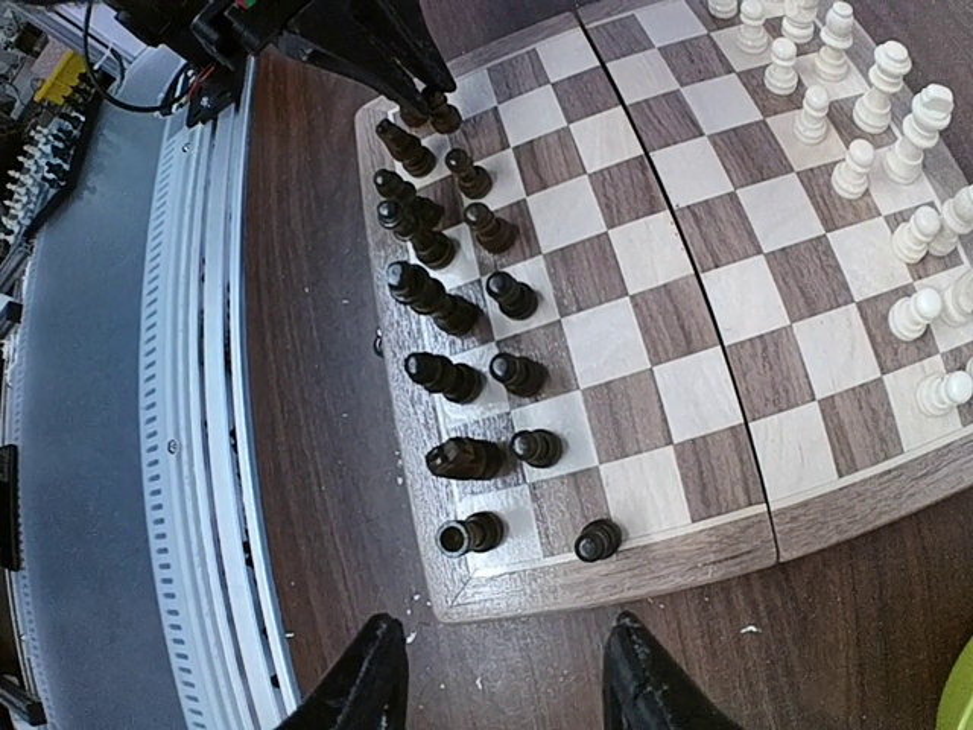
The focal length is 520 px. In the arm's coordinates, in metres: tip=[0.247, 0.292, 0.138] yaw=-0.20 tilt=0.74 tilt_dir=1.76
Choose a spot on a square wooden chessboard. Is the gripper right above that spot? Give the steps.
Square wooden chessboard: at (727, 396)
Spot straight below the gripper: (590, 567)
Offset right in the image ~ 0.056 m
Offset up in the image ~ 0.061 m
Image right, in the arm's axes = (cos(yaw), sin(yaw)) = (cos(-0.20), sin(-0.20)) = (0.980, -0.199)
Image up, in the arm's axes = (-sin(yaw), cos(yaw)) = (0.199, 0.980)
Move = offset right * image right + offset up * image up = 0.056 * (0.980, -0.199) + 0.061 * (0.199, 0.980) = (0.067, 0.049) m
Target = tip + move = (0.247, 0.292) + (0.067, 0.049) = (0.314, 0.341) m
Length of the move = sqrt(0.067**2 + 0.049**2) = 0.083 m
Lined up (within 0.02 m)? 0.083 >= 0.02, so no
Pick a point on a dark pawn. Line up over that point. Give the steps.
Dark pawn: at (475, 183)
Spot straight below the gripper: (590, 567)
Offset right in the image ~ -0.041 m
Offset up in the image ~ 0.167 m
Image right, in the arm's axes = (cos(yaw), sin(yaw)) = (cos(-0.20), sin(-0.20)) = (0.980, -0.199)
Image up, in the arm's axes = (-sin(yaw), cos(yaw)) = (0.199, 0.980)
Move = offset right * image right + offset up * image up = -0.041 * (0.980, -0.199) + 0.167 * (0.199, 0.980) = (-0.007, 0.172) m
Target = tip + move = (0.247, 0.292) + (-0.007, 0.172) = (0.240, 0.464) m
Length of the move = sqrt((-0.007)**2 + 0.172**2) = 0.172 m
Lined up to begin with (within 0.02 m)? 0.172 >= 0.02, so no
